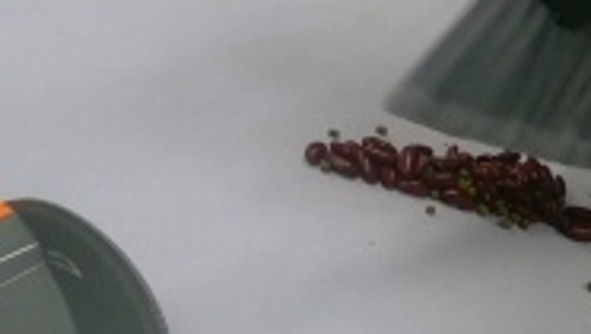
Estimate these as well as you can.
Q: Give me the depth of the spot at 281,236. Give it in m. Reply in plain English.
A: It's 0.274m away.
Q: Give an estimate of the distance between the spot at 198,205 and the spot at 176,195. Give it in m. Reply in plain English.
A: Approximately 0.010m.
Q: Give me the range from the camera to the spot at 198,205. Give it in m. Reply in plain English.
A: It's 0.280m away.
